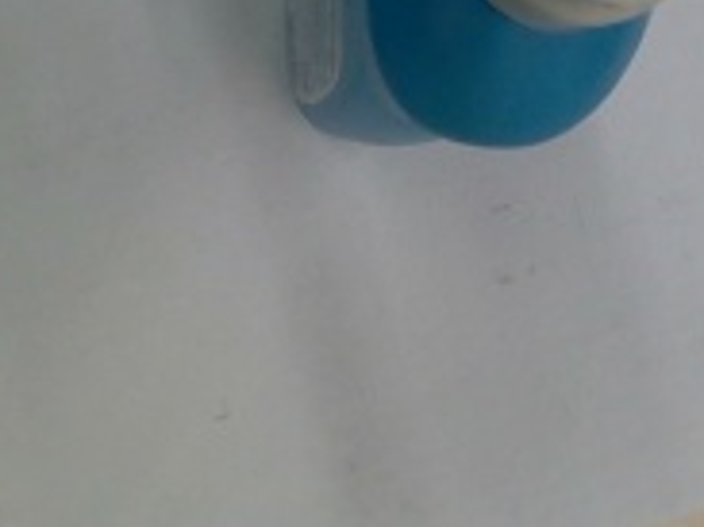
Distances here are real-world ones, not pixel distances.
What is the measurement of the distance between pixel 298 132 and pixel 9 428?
151mm

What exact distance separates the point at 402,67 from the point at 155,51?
16.8cm

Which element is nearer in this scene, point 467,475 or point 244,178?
point 244,178

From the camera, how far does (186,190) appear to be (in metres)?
0.296

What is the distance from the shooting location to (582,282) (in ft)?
1.076

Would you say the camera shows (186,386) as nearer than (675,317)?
Yes

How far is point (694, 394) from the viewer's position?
1.126 ft

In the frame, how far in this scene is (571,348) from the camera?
331 millimetres

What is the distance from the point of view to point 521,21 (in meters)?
0.123

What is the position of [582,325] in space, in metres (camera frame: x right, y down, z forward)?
(0.087, 0.023, 0.331)

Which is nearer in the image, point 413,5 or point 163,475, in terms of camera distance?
point 413,5

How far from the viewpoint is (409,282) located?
0.316 meters

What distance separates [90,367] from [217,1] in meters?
0.140

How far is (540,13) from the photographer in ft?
0.384

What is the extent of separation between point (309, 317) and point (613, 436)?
12.8 cm

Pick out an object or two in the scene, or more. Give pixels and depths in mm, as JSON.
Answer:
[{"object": "blue bottle", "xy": [478, 21], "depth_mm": 132}]

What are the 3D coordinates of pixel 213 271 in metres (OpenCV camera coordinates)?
(-0.051, 0.003, 0.303)

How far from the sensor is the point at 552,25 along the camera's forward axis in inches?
4.70
